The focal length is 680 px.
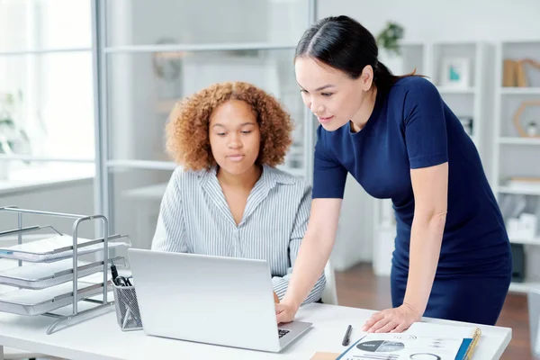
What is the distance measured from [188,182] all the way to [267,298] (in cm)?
75

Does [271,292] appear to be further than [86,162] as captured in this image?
No

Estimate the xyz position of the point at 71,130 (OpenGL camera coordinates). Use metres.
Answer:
(-0.83, 0.21, -2.85)

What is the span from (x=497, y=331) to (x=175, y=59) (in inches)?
65.2

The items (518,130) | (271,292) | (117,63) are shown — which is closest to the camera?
(271,292)

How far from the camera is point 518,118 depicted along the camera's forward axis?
17.0 ft

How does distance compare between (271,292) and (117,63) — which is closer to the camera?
(271,292)

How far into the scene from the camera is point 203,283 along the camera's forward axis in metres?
1.35

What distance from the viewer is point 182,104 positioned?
2123 mm

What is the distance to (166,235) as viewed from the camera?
1.94 m

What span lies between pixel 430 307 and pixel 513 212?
3.66 metres

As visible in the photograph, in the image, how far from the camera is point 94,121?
2729 millimetres

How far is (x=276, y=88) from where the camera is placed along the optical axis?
7.99 feet

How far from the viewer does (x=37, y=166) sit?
9.59ft

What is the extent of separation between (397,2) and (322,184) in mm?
4454

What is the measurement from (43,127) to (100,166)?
0.40 meters

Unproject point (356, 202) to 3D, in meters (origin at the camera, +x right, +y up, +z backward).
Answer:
(0.75, -0.20, -5.88)

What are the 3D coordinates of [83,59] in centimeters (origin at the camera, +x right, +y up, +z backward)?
(-77, 50, -281)

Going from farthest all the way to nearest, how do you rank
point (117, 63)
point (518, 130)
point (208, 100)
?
point (518, 130) → point (117, 63) → point (208, 100)

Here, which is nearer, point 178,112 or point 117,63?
point 178,112

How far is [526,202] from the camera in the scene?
5211 millimetres

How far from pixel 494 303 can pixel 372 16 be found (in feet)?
14.8

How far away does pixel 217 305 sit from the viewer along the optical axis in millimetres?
1351
